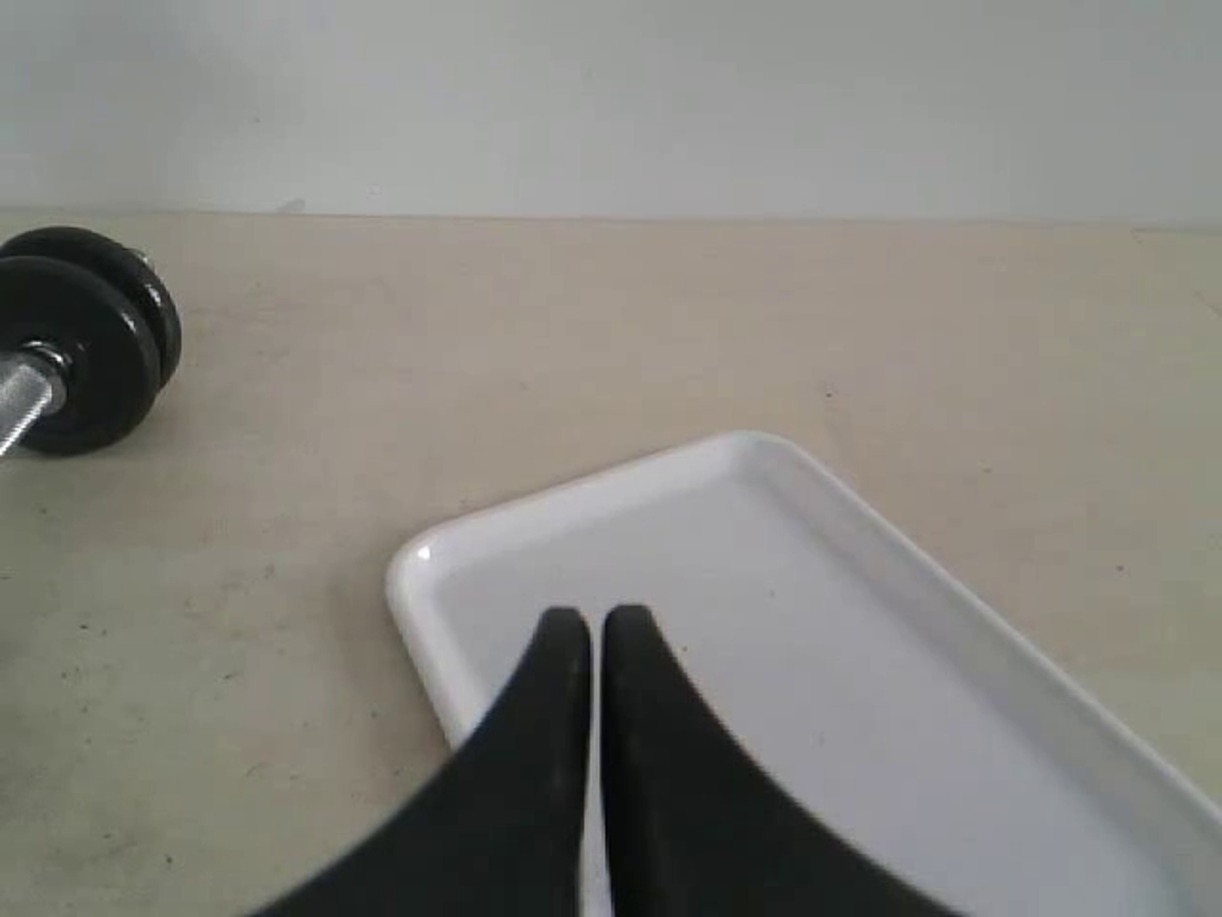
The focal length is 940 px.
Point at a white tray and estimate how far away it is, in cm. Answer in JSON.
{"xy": [867, 679], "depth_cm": 33.8}
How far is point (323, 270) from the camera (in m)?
0.593
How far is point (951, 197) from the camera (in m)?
0.650
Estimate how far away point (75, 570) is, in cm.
37.8
